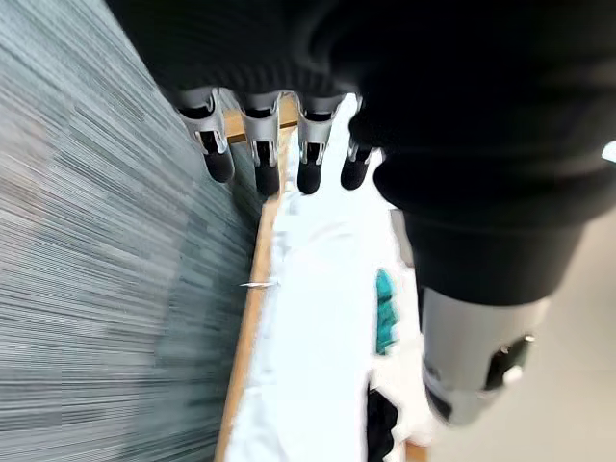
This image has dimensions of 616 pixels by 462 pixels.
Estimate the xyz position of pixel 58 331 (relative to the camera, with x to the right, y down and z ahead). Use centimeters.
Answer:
(-51.2, 16.6, 60.2)

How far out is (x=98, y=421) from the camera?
0.675m

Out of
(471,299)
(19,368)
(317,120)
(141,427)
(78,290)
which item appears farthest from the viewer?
(141,427)

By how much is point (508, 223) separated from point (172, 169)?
967 mm

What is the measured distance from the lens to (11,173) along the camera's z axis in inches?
21.08

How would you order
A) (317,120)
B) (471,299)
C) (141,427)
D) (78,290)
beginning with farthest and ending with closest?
1. (141,427)
2. (78,290)
3. (317,120)
4. (471,299)

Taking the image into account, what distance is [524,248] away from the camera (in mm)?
71

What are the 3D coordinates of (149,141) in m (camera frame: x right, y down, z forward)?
(-0.445, -0.290, 0.816)

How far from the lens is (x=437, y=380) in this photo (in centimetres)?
12.0

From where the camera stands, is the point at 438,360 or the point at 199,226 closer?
the point at 438,360

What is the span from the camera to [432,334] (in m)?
0.105

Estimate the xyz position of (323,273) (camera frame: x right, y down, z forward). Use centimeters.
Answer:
(2.1, 5.8, 68.7)

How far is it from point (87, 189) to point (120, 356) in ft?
1.308

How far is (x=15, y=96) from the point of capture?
0.540 m

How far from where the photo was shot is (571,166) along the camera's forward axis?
58mm

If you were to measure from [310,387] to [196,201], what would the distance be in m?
0.679

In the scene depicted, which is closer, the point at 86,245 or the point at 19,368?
the point at 19,368

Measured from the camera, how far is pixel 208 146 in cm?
14.4

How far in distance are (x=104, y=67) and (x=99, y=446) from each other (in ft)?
2.845

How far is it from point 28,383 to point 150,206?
457mm

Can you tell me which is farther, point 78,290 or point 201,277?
point 201,277

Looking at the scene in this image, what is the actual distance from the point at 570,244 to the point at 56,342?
80.0 cm

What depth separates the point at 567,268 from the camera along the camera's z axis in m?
0.083
